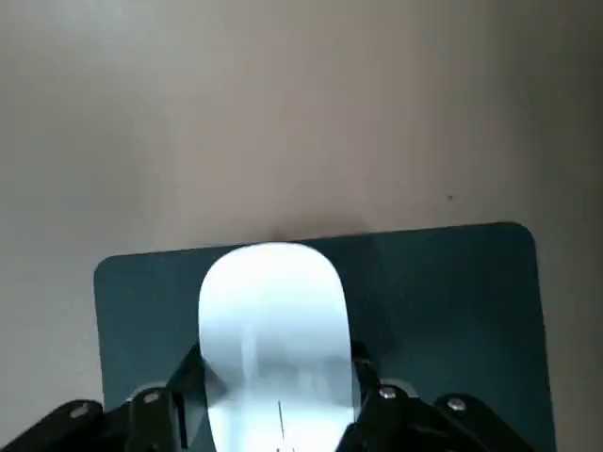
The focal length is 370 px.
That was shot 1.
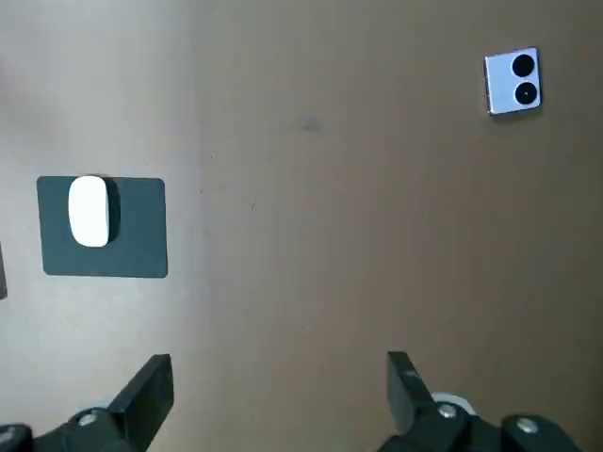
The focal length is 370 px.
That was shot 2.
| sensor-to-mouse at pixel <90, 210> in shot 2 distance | 57.2 centimeters. |
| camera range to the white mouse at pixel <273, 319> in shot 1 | 13.9 centimeters. |
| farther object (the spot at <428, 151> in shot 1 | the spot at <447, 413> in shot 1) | The spot at <428, 151> in shot 1. |
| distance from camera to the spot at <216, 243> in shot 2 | 59.0 centimeters. |
